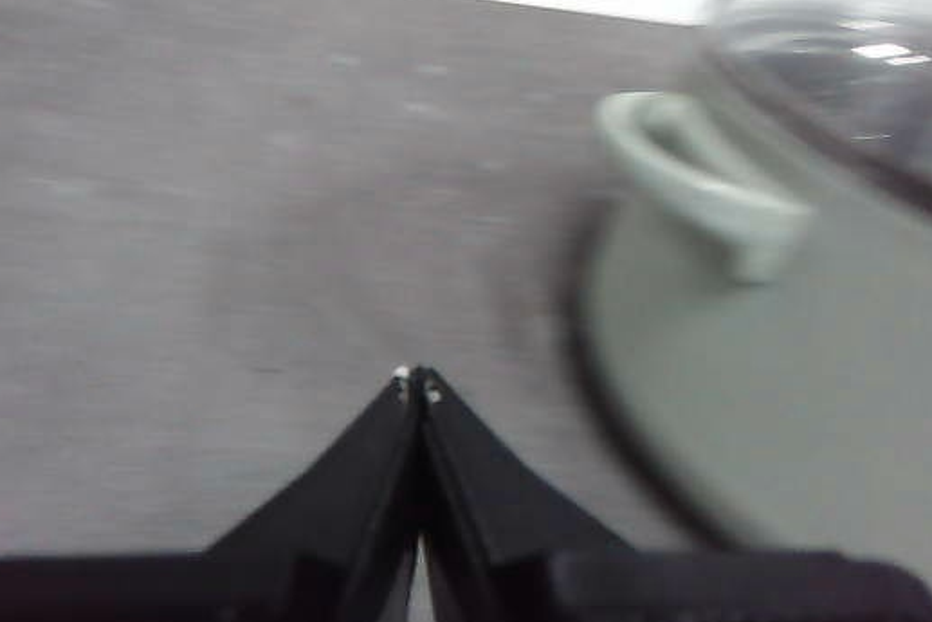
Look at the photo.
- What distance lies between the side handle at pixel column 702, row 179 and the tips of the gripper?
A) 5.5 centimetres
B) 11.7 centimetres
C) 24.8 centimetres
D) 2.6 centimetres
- B)
